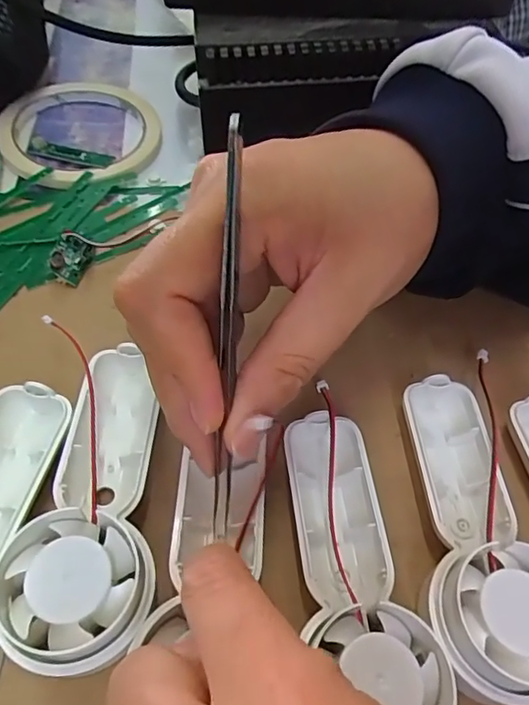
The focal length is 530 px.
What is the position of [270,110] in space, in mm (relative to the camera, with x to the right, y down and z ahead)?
(3, -116, 256)

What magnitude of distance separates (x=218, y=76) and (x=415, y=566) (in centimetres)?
22.1

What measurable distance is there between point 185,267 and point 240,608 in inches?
3.19

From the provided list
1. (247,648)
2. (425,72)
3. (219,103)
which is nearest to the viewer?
(247,648)

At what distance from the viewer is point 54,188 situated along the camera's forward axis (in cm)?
29.4

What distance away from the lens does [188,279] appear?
133 millimetres

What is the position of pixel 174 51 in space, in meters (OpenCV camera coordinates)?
(-0.055, -0.186, 0.333)

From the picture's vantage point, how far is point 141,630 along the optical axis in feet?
0.512

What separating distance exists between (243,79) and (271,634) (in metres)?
0.227

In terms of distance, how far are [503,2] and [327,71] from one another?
8.5 cm

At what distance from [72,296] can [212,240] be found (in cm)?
13.5

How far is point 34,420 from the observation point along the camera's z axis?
202 mm

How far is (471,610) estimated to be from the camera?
6.40 inches

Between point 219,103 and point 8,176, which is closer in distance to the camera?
point 219,103

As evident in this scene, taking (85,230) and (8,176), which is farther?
(8,176)

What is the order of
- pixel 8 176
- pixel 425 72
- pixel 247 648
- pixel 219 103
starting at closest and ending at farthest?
pixel 247 648, pixel 425 72, pixel 219 103, pixel 8 176

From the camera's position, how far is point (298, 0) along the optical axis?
0.245 meters

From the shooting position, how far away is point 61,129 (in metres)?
0.329

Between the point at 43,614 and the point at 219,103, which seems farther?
the point at 219,103

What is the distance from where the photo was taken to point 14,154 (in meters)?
0.301

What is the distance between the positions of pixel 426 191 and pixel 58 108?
0.903 feet

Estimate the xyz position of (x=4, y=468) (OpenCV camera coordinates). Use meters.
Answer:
(-0.094, 0.042, 0.191)

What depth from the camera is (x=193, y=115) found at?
0.349 metres
